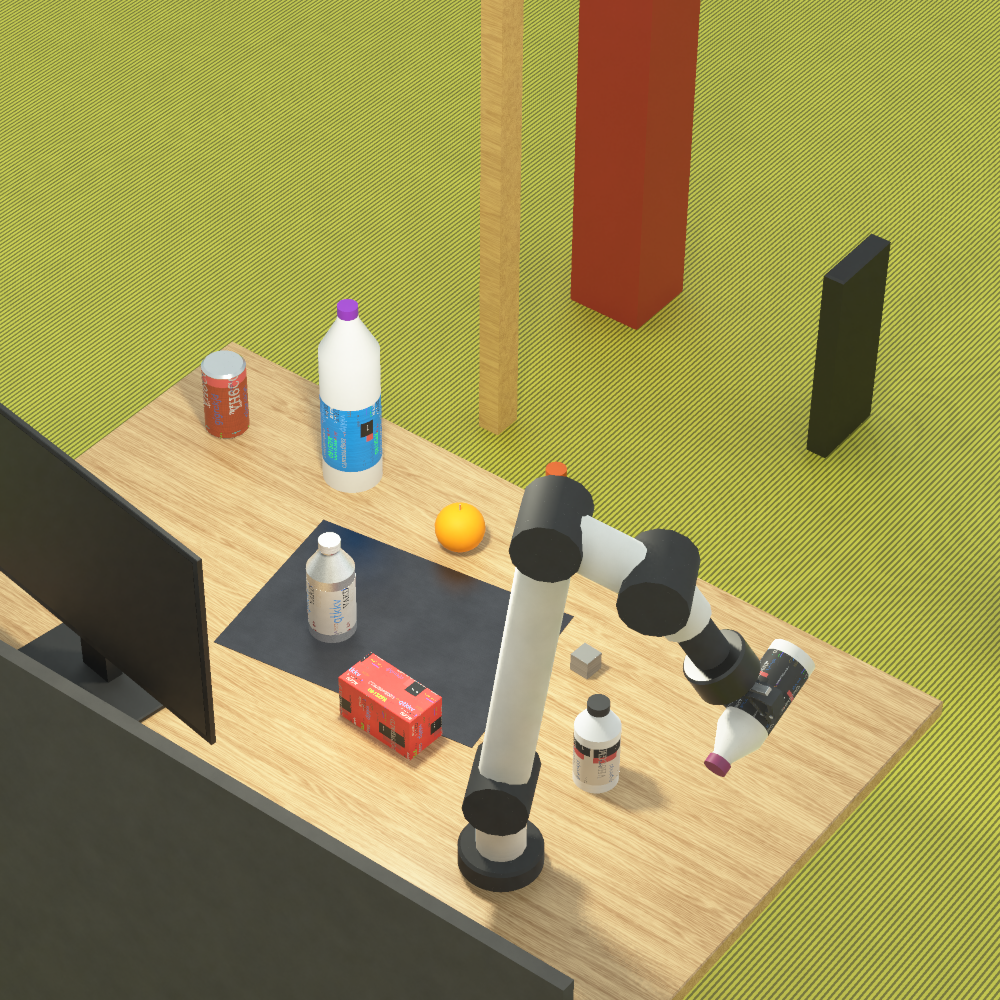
- From the bottle at (746, 719), how far is pixel (487, 829)?
- 0.39 meters.
- Based on this photo, what's the distance between the monitor at (103, 584) and the block at (585, 661)?
- 0.66 meters.
- Estimate depth: the monitor at (103, 584).
- 3.90 meters.
- Need the farther of the block at (585, 661) and pixel (794, 306) from the camera.
- Pixel (794, 306).
- Estimate the distance that separates pixel (138, 826) and pixel (214, 533).
- 0.66 meters.
- Compare the depth of the bottle at (746, 719) and pixel (230, 438). Which is farther?
- Pixel (230, 438).
- For this image, determine the depth of pixel (81, 678).
- 4.06 meters.
